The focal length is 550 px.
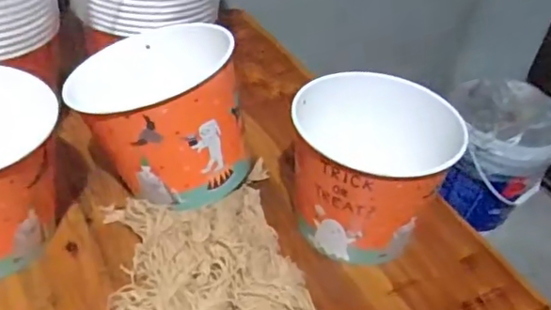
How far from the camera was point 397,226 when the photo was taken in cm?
51.7

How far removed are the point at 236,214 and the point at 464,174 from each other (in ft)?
3.343

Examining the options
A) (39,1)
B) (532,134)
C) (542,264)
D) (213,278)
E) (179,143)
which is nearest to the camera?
(213,278)

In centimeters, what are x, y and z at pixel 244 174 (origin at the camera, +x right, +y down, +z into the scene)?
(-3.2, 2.0, 58.1)

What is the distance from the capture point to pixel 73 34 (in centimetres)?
62.6

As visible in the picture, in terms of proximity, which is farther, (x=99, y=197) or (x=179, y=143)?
(x=99, y=197)

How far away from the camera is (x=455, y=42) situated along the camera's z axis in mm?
1404

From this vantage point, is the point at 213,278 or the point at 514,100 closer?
the point at 213,278

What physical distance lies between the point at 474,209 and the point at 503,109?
10.91 inches

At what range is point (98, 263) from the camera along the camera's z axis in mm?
516

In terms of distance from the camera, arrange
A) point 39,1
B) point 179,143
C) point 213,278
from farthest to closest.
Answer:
point 39,1 → point 179,143 → point 213,278

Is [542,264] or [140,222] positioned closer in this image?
[140,222]

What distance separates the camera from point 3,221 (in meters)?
0.450

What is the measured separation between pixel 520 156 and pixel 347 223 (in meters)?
1.003

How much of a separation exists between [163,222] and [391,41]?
1142mm

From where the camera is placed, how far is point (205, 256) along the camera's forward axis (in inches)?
18.23

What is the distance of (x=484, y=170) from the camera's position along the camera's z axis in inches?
54.05

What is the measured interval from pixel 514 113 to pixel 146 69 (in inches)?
42.08

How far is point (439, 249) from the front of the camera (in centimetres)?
56.8

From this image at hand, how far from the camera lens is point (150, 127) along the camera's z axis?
0.478 meters

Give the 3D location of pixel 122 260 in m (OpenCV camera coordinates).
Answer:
(-0.145, 0.100, 0.521)

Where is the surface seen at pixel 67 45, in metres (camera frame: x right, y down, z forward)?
(-0.238, -0.125, 0.628)

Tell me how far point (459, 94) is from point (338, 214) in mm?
1027
